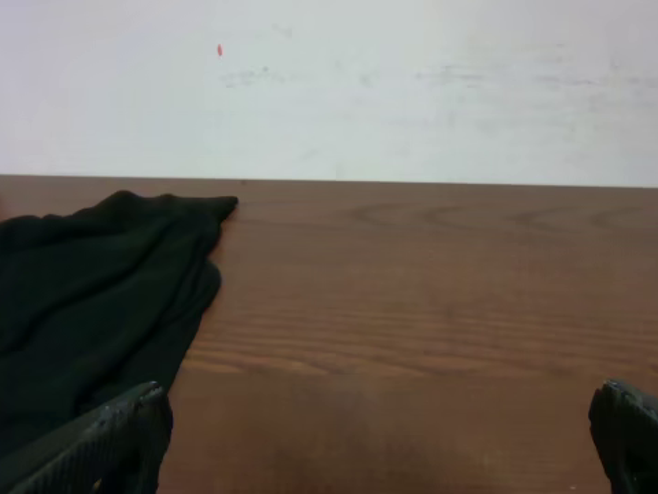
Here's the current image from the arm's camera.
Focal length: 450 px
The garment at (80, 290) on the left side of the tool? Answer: yes
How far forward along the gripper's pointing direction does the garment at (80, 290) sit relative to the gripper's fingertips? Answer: 225 mm
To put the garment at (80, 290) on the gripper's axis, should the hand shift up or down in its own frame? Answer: down
